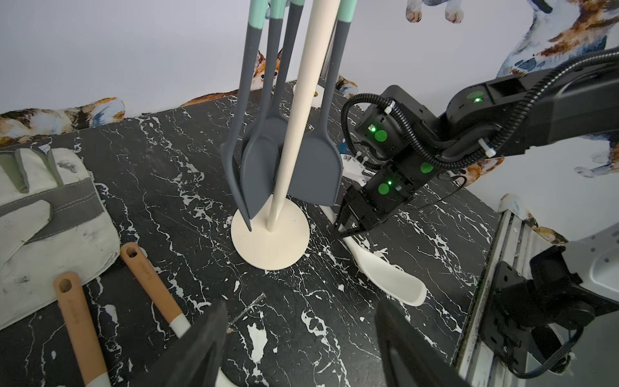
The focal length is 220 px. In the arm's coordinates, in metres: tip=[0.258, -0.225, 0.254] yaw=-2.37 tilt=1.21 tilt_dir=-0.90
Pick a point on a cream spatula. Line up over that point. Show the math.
Cream spatula: at (388, 277)
Spot straight below the gripper: (253, 364)
Gap right in the image: about 0.199 m
Gap up in the image: about 0.105 m
Image right, in the arm's axes = (cos(yaw), sin(yaw)) = (cos(-2.37), sin(-2.37)) = (-0.717, -0.697)
Image up, in the arm's axes = (-sin(yaw), cos(yaw)) = (0.697, -0.717)
Move = gap right * image right + gap up * image up = 0.199 * (-0.717, -0.697) + 0.105 * (0.697, -0.717) = (-0.069, -0.214) m
Goal = tip + move = (0.258, -0.225) + (-0.069, -0.214) = (0.189, -0.439) m
Length of the move = sqrt((-0.069)^2 + (-0.214)^2) = 0.225 m
Lined up before the move (within 0.02 m)? 0.225 >= 0.02, so no
